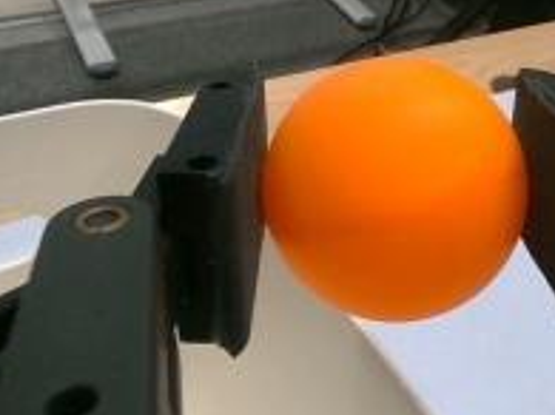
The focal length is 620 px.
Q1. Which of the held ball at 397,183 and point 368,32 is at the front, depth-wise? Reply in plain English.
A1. The nearer one is the held ball at 397,183.

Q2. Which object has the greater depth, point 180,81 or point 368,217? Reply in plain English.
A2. Probably point 180,81.

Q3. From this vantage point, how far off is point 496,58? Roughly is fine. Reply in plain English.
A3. Roughly 0.57 m from the viewpoint.

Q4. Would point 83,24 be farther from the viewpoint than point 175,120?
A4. Yep.

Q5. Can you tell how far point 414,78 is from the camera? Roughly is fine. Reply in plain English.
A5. The depth is 0.10 m.

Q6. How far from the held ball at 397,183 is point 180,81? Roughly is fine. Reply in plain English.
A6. They're about 1.57 m apart.

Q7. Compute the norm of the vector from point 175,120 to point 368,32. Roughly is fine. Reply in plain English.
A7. That's roughly 1.78 m.

